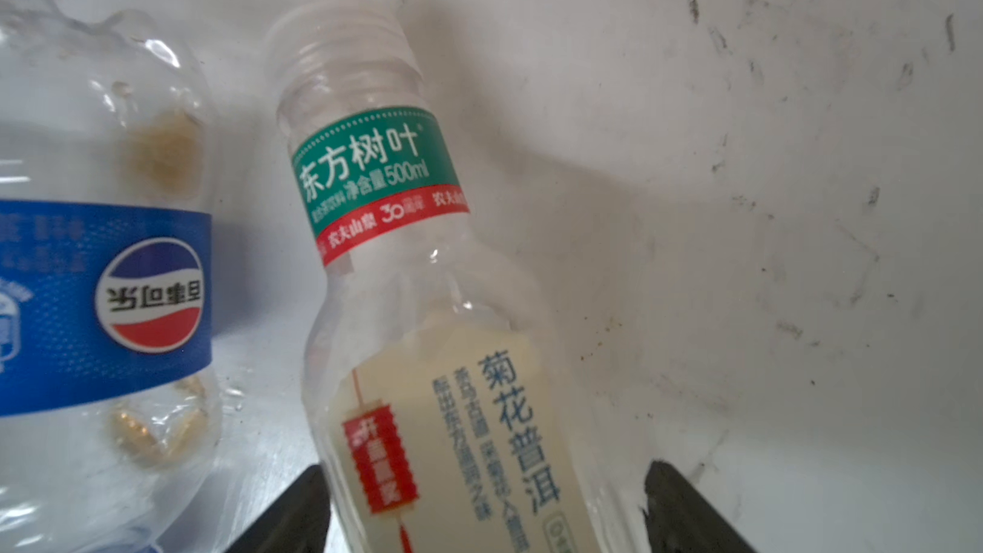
The tea bottle seen at column 459, row 406 sits 33 mm from the gripper's fingertips.
